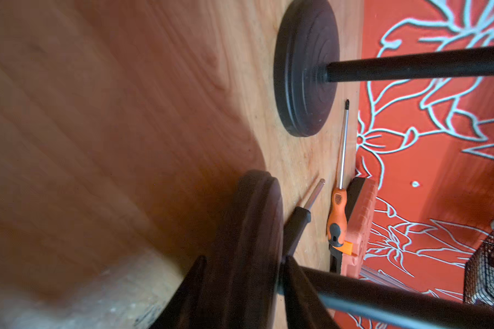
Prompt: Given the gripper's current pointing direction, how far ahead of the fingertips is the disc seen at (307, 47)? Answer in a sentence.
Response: The along-axis distance from the fingertips to the disc seen at (307, 47) works out to 10 cm.

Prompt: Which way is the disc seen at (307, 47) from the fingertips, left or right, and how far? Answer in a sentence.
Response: The side-to-side move that centers the gripper on the disc seen at (307, 47) is 5 cm right.

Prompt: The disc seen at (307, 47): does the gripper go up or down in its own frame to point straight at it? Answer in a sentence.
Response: To aim directly at the disc seen at (307, 47), the end effector must shift, in its own frame, up.

